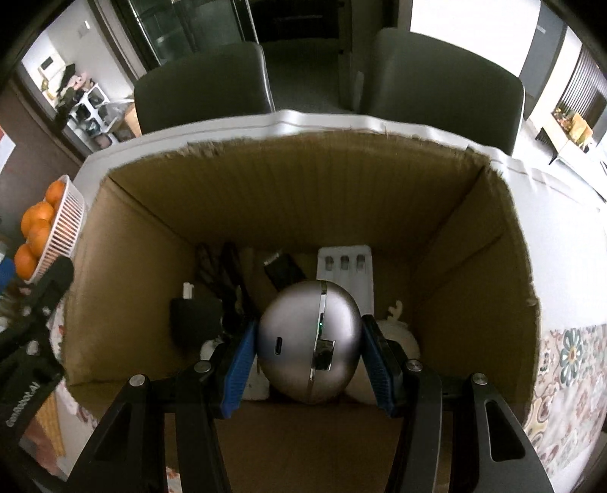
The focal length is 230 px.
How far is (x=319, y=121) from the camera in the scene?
30.6 centimetres

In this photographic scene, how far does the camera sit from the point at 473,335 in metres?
0.10

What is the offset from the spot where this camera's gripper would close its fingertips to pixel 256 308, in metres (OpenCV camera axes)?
(-0.044, 0.004, 0.066)

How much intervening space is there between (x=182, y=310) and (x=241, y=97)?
36.9 centimetres

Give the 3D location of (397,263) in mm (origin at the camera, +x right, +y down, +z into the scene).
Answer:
(84, 2, 209)

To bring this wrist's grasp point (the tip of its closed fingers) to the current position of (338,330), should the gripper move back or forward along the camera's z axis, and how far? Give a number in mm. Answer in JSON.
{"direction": "back", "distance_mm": 31}

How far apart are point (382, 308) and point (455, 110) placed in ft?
1.55

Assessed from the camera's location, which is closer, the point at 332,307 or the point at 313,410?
the point at 332,307

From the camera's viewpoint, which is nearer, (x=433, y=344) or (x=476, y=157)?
(x=476, y=157)

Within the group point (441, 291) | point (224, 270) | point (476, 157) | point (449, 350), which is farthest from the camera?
point (224, 270)

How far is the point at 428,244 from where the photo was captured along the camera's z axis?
0.17 m

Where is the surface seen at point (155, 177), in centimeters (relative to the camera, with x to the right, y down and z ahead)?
(-9.3, -5.1, 11.4)

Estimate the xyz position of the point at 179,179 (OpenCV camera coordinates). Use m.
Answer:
(-0.076, -0.049, 0.118)

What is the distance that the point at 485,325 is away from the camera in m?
0.09

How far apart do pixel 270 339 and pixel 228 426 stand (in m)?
0.07

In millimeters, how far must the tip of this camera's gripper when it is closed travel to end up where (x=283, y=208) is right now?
75

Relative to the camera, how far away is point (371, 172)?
0.349 feet

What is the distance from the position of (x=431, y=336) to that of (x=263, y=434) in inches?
5.41

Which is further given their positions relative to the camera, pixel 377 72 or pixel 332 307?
pixel 377 72

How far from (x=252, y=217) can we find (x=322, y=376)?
11.6cm

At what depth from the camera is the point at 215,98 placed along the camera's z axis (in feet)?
1.11

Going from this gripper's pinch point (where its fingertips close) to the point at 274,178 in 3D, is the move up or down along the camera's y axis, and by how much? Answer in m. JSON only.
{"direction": "up", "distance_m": 0.080}

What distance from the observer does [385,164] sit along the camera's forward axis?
10.0 centimetres

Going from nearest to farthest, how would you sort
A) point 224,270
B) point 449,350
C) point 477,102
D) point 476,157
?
point 476,157 → point 449,350 → point 224,270 → point 477,102

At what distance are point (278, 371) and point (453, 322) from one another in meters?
0.11

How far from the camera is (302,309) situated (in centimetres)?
10.1

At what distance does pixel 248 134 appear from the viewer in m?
0.31
